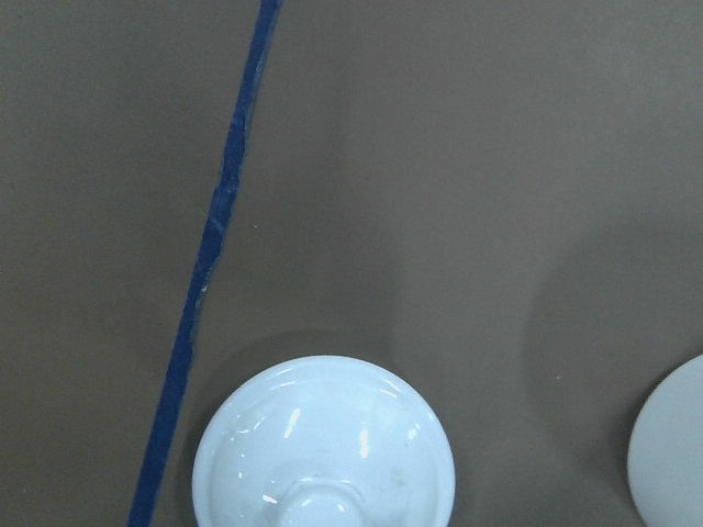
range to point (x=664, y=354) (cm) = 22
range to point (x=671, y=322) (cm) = 22
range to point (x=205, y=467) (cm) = 20
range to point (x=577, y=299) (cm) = 22
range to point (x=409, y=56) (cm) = 21
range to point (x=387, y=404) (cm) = 20
